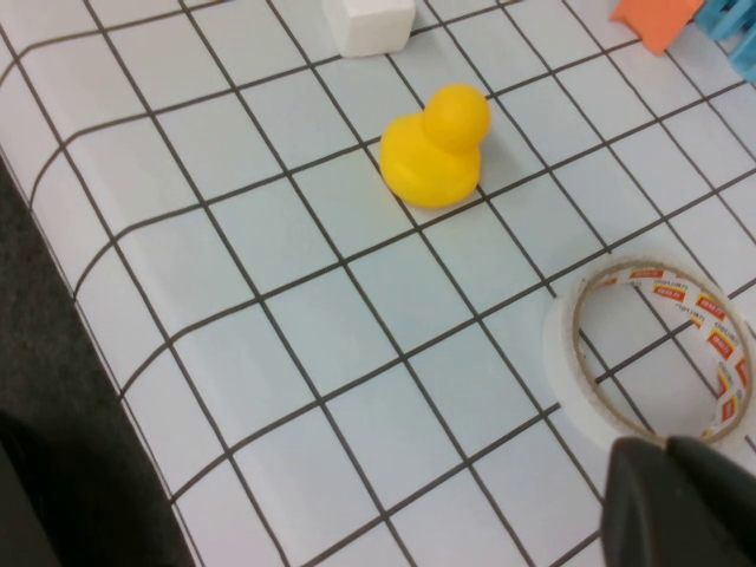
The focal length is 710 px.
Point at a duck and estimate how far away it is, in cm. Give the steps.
Position in the image: (435, 147)
Edge pixels: (420, 207), (444, 87)
Size in pixels = √((444 - 420)² + (207 - 87)²) = 122 px
True size ≈ 5.3 cm
Depth = focal length × true size / size in pixels = 710 × 5.3 / 122 = 30.8 cm
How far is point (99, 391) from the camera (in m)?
1.097
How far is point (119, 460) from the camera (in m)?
1.063
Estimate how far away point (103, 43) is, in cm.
32.2
